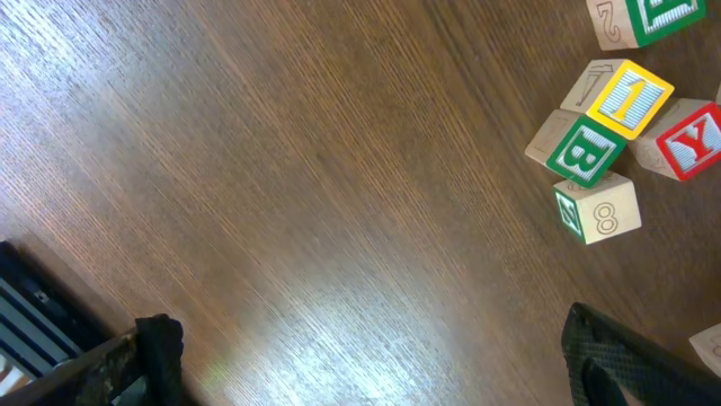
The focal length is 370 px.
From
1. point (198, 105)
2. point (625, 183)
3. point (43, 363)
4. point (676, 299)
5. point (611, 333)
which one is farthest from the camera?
point (43, 363)

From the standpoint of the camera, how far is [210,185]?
0.240 metres

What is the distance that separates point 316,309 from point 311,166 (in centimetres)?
10.8

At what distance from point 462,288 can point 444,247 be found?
0.113 ft

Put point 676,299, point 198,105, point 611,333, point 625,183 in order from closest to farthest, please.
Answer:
point 611,333
point 625,183
point 198,105
point 676,299

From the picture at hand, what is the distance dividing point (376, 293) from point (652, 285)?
188 mm

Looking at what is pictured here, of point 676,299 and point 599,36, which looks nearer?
point 599,36

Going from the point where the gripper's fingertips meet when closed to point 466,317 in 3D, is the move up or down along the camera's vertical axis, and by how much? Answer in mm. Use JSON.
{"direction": "down", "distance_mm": 48}

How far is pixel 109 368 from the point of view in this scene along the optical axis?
67mm

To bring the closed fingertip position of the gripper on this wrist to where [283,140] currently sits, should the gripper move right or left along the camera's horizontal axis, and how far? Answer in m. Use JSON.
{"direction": "left", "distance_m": 0.047}

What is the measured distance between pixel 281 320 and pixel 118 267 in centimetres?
12.6

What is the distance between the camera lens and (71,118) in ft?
0.757

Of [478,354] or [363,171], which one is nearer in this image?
[363,171]

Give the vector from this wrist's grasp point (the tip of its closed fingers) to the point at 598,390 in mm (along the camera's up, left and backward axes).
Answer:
(-6, -51, 19)

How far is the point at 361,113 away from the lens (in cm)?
21.8

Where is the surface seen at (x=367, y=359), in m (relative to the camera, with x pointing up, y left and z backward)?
(-0.119, -0.005, -0.282)

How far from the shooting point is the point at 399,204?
0.237 m

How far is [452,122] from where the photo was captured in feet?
0.713

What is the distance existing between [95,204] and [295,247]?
0.142m

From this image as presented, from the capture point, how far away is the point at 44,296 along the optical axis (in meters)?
0.270

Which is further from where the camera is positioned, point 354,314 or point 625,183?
point 354,314

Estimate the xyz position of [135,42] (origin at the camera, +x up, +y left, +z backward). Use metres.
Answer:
(0.095, 0.132, -0.212)

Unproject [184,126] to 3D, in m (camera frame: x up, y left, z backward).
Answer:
(0.048, 0.111, -0.228)

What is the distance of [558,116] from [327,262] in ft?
0.554

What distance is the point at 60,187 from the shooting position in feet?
0.814

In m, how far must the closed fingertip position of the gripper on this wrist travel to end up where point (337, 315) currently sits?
0.181

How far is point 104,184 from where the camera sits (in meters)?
0.245
